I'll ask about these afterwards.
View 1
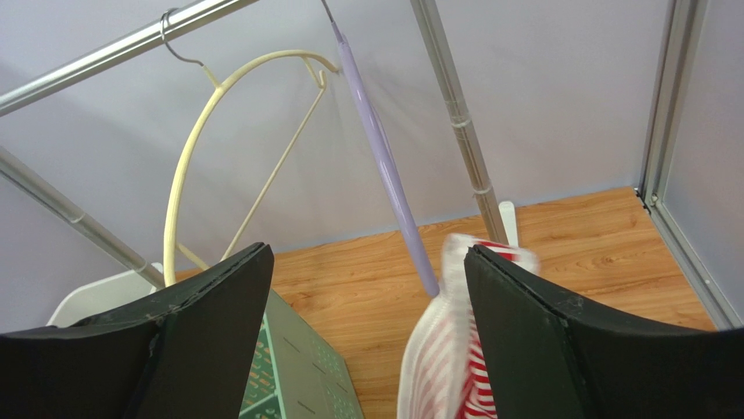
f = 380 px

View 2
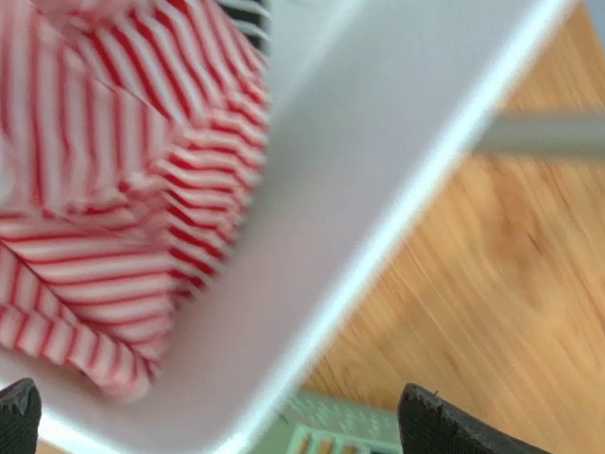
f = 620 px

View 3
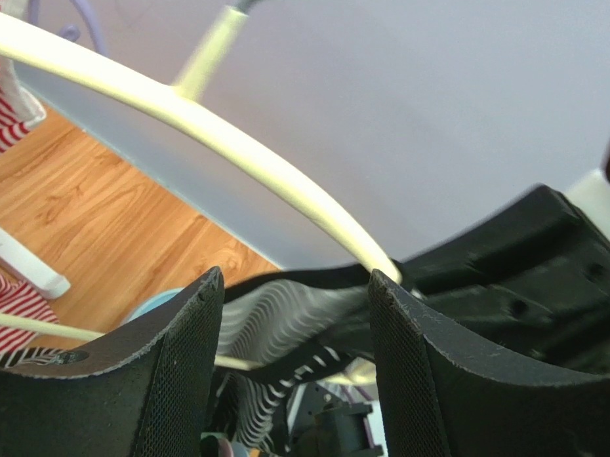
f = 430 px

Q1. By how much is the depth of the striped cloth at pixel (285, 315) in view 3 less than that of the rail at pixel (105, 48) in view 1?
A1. 6.2 inches

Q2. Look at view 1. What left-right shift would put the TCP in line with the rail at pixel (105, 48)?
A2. Left: 9.9 inches

